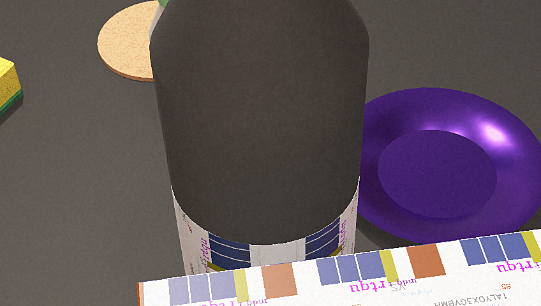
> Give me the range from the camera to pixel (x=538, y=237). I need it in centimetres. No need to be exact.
Maybe 31cm.
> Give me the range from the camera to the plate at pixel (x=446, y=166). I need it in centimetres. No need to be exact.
Maybe 61cm.
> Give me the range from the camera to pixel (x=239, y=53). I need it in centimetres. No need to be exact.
Maybe 31cm.
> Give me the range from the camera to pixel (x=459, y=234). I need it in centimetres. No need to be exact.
Maybe 55cm.
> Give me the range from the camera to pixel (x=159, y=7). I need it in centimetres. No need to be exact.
Maybe 55cm.
